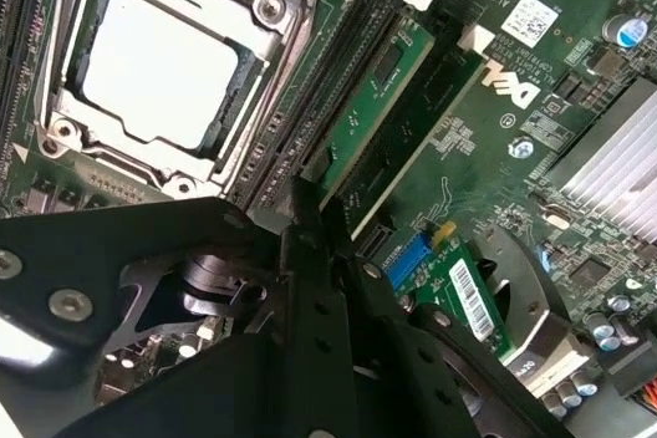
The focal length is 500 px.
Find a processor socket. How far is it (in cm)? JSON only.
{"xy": [178, 42], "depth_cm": 15.4}
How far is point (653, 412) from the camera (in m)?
0.197
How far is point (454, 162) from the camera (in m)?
0.177
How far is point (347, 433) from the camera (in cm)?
6.9
